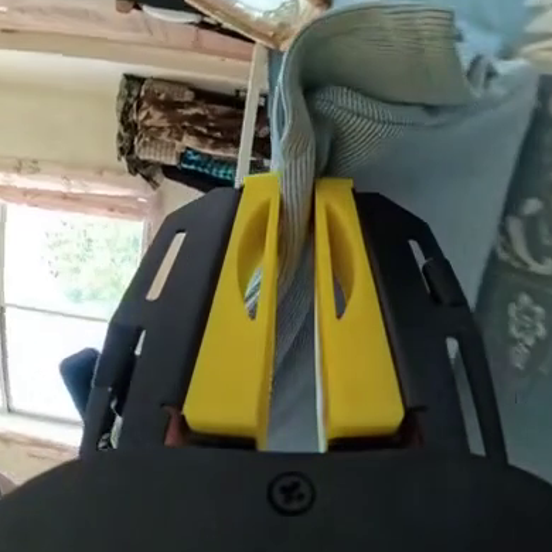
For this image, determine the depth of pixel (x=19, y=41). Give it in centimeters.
186.1 centimeters.

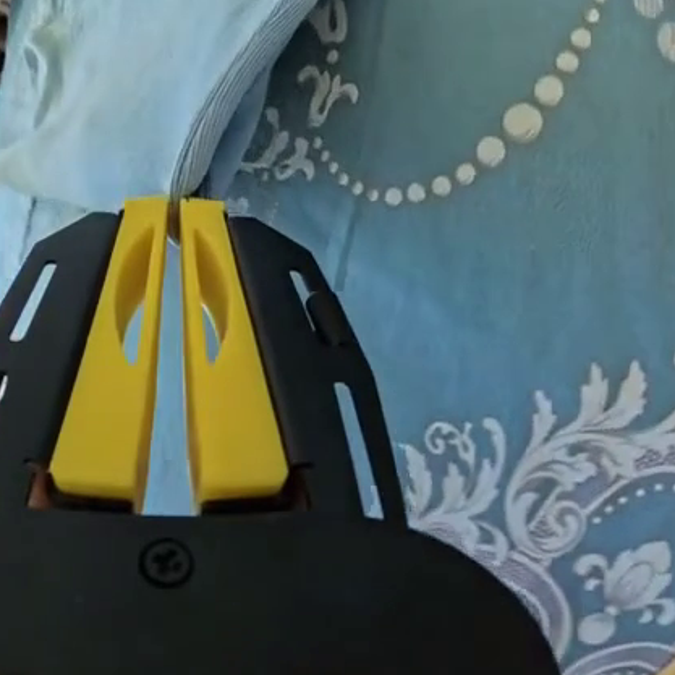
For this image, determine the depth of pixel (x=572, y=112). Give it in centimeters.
22.5 centimeters.

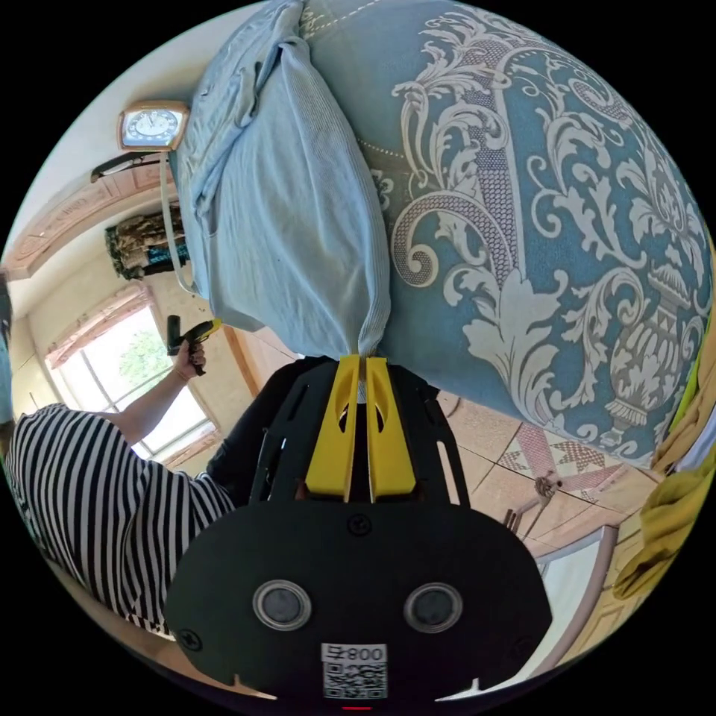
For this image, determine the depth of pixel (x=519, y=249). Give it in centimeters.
10.8 centimeters.

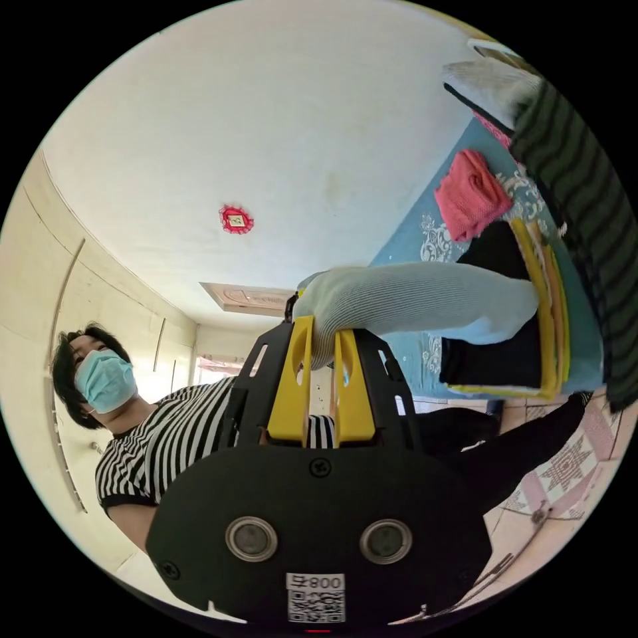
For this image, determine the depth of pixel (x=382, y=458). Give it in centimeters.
4.6 centimeters.

